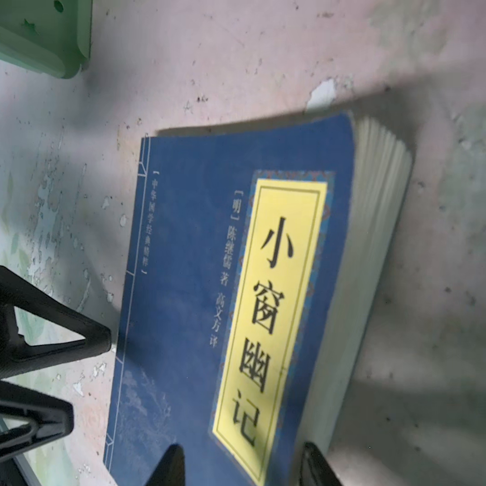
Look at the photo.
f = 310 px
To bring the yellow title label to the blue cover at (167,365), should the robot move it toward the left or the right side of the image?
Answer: left
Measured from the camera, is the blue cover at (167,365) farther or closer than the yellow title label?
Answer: farther
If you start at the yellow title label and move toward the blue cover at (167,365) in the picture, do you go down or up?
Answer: down
